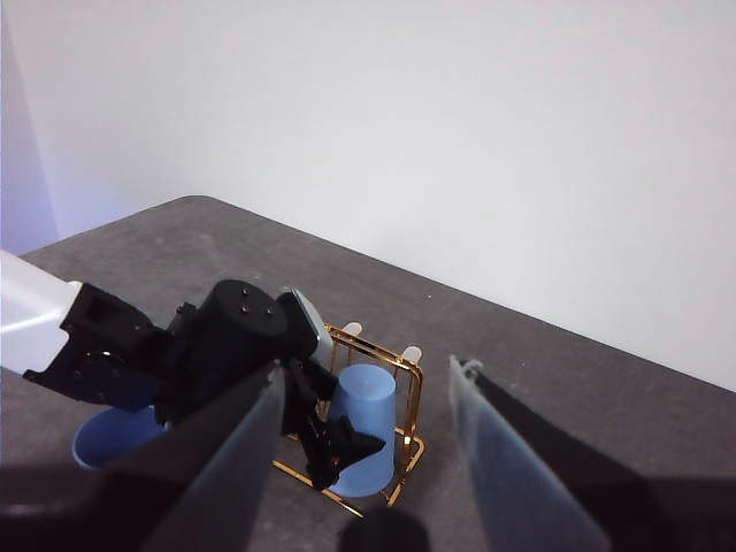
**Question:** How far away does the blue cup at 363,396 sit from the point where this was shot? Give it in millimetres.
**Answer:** 479 millimeters

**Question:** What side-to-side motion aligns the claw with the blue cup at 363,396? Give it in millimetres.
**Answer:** Left by 12 millimeters

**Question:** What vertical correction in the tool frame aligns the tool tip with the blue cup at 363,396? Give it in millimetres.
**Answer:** Down by 206 millimeters

